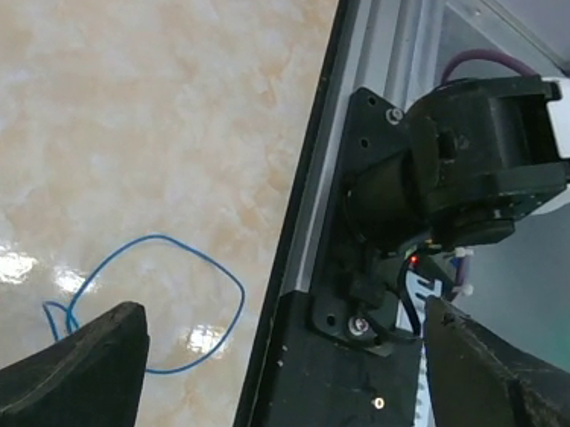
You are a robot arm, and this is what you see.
Ranking the surface at <300, 123> and the surface at <155, 73> by distance from the camera, which comes out farther? Tell me briefly. The surface at <300, 123> is deeper.
what depth is the surface at <271, 44> at
Tell me briefly. That's 438 mm.
The surface at <370, 2> is how far from the camera? Tell me briefly. The camera is 513 mm from the surface at <370, 2>.
Find the distance between the surface at <370, 2> and the surface at <205, 189>. Tell me briefly. About 249 mm apart.
Depth estimate for the surface at <219, 295>, please. Tell me briefly. Roughly 356 mm.
Where along the depth axis is the surface at <205, 189>, counting from the camera? Tell me briefly. Roughly 371 mm from the viewpoint.
